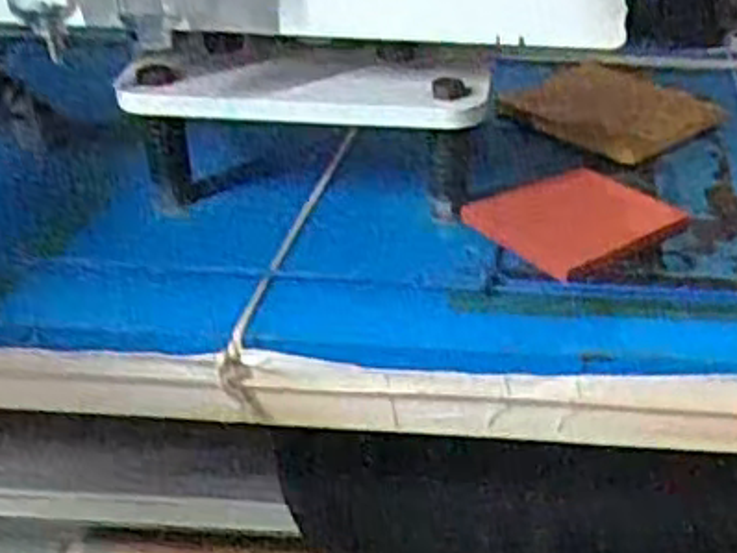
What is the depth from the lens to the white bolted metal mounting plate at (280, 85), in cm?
50.2
